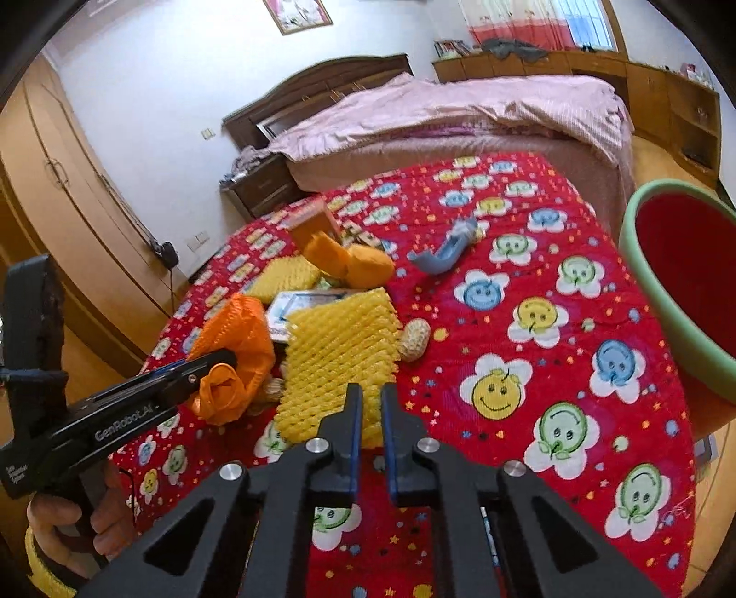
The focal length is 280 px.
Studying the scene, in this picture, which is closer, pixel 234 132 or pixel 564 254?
pixel 564 254

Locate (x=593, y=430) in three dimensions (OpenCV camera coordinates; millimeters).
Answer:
(108, 53, 96)

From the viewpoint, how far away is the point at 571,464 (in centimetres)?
9.2

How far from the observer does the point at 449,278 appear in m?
0.20

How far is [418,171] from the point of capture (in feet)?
1.20

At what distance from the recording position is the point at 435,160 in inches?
34.48

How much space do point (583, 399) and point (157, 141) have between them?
2356 mm

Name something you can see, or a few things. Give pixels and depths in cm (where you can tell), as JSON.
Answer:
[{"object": "peanut shell", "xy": [414, 341], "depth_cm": 16.5}, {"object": "yellow foam net", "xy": [341, 354]}, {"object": "flat printed card", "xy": [297, 304]}, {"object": "grey scrap", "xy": [446, 253], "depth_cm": 21.0}, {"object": "green-rimmed red bin", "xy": [681, 285]}]

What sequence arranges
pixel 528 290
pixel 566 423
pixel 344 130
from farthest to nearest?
pixel 344 130 > pixel 528 290 > pixel 566 423

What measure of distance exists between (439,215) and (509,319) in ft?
0.49

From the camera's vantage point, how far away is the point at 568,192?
21.7 centimetres

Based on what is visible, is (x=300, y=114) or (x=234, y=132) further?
(x=300, y=114)

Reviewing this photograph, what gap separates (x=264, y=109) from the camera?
1624mm

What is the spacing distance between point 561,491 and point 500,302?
12.1 cm

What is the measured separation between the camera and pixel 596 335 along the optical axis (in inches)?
4.91

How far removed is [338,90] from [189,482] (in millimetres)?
2722

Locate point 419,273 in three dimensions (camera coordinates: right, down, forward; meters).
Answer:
(0.040, -0.037, 0.217)

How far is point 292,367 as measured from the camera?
16.6cm
